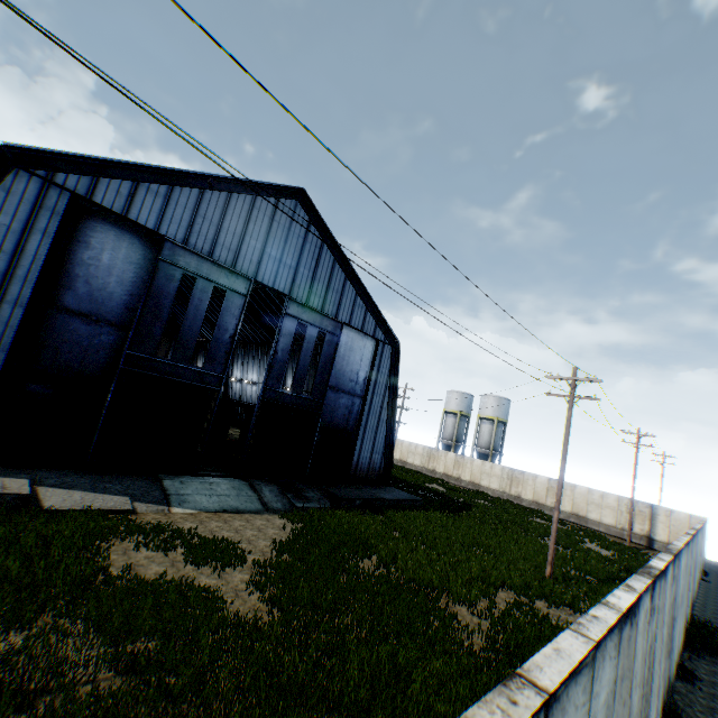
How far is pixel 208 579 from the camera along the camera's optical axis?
9.88m

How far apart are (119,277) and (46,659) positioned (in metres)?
14.0

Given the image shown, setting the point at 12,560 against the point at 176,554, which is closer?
the point at 12,560

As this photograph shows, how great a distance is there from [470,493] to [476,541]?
59.7 ft

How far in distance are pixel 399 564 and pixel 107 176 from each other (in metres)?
19.3

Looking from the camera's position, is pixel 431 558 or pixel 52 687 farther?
pixel 431 558

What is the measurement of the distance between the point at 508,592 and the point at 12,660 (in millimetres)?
14643

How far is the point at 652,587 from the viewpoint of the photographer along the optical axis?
559 cm

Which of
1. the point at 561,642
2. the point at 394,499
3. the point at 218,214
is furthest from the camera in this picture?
the point at 394,499

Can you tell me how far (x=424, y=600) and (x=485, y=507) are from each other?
21520mm

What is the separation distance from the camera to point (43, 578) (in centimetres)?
777

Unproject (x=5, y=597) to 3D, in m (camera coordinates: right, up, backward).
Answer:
(-7.02, -4.73, -7.12)

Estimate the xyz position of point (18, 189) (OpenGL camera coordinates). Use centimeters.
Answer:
(-1246, 622, -1313)

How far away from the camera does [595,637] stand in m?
3.07

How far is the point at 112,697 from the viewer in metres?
5.60

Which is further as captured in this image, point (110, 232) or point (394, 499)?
point (394, 499)

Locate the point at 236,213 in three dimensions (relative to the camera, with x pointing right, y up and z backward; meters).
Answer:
(-6.46, 7.64, -18.89)

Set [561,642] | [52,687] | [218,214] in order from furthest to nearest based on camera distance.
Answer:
[218,214], [52,687], [561,642]

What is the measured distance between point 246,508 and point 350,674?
1064 centimetres

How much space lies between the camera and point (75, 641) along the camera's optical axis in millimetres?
6430

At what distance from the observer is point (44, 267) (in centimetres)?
1358

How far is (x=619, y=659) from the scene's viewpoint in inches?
151

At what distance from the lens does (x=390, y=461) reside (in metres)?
28.2
